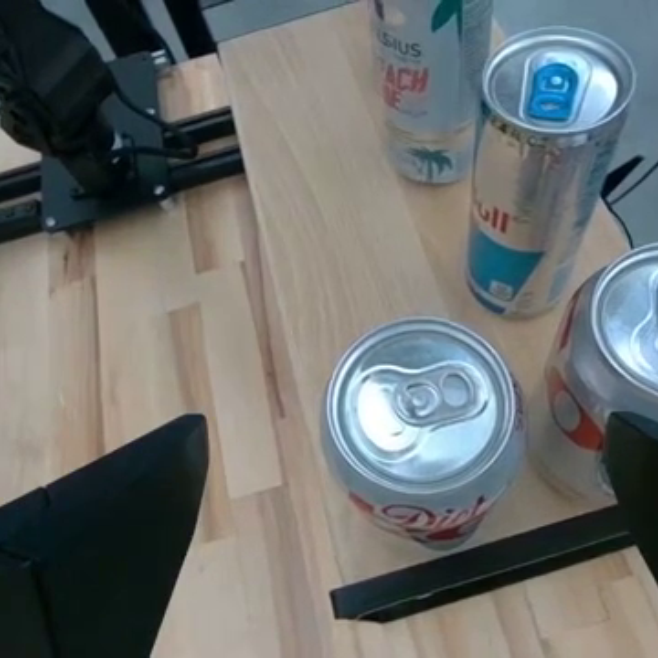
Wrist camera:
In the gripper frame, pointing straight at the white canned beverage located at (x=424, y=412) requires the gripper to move down.
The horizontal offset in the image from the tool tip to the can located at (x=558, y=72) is 6.2 cm right.
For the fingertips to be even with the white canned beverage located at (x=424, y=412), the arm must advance 5.6 cm.
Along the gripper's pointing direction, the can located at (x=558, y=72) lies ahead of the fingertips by 13.4 cm.
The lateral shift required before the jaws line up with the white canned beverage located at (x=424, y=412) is 0.9 cm right.
